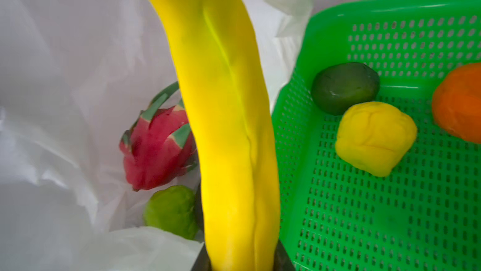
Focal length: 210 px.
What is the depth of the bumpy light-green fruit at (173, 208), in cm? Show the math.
Physical size ≈ 6.3 cm
Opposite edges: (149, 200), (196, 216)
Apparent size = √((196 - 149)² + (216 - 200)²) = 50 px
Depth = focal length · physical size / apparent size = 210 · 6.3 / 50 = 26.5 cm
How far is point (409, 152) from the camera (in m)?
0.234
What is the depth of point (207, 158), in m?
0.074
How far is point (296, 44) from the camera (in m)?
0.160
